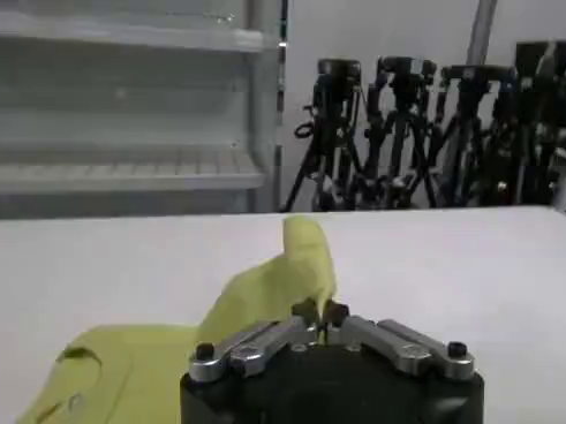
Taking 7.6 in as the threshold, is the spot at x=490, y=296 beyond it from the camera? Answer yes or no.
yes
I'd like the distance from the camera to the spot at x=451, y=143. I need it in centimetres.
153.8 cm
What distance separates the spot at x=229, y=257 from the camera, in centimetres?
49.0 cm
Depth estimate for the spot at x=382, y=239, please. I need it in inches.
22.3 in
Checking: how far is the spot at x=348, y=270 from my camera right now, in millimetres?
472 mm
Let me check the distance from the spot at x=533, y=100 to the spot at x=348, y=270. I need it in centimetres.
135.4 cm
